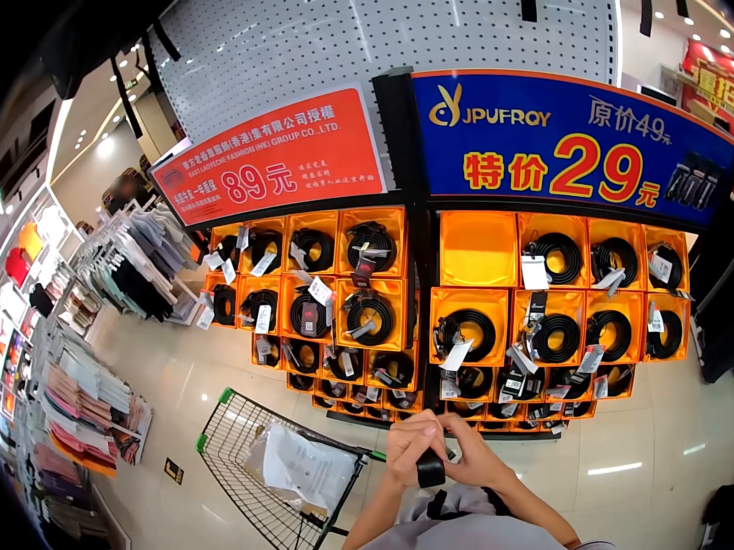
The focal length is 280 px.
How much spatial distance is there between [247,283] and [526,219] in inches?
27.41

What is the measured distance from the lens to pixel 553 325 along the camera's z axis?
17.71 inches

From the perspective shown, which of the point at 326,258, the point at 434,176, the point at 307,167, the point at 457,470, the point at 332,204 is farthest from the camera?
the point at 326,258

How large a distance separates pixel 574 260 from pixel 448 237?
26.4 cm

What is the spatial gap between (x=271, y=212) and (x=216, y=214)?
0.531 feet

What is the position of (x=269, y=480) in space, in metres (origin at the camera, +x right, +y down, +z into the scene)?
(-0.471, 0.897, 0.949)

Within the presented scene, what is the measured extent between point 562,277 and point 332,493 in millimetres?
1105

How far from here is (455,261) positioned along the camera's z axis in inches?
22.20

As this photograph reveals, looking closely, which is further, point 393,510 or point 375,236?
point 375,236

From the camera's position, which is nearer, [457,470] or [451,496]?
[457,470]

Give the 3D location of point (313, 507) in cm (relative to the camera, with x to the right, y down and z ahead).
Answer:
(-27.7, 101.6, 90.7)

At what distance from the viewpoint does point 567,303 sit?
0.45m

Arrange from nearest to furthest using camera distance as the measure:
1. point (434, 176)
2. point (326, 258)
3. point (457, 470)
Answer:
point (457, 470) < point (434, 176) < point (326, 258)

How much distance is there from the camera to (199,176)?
548 millimetres

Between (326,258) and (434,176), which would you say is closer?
(434,176)

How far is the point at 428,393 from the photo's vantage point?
1.19 meters

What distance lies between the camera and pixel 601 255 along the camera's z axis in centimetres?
41.0

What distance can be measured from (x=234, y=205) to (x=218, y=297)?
303 millimetres

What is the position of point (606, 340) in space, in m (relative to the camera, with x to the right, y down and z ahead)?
(0.491, 0.130, 0.411)

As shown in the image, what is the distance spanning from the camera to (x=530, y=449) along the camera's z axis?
1.16 meters

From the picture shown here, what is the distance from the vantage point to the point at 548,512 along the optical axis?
24.8 centimetres

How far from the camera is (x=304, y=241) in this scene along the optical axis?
0.65 m

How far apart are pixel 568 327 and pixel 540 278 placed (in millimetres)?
123
